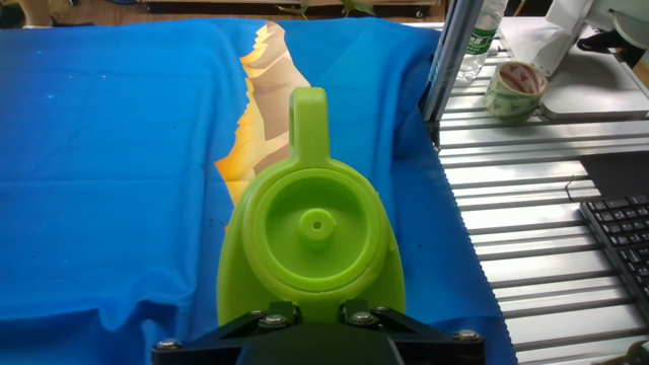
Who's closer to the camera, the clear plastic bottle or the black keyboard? black keyboard
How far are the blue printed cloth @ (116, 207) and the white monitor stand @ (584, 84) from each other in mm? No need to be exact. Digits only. 814
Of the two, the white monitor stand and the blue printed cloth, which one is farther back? white monitor stand
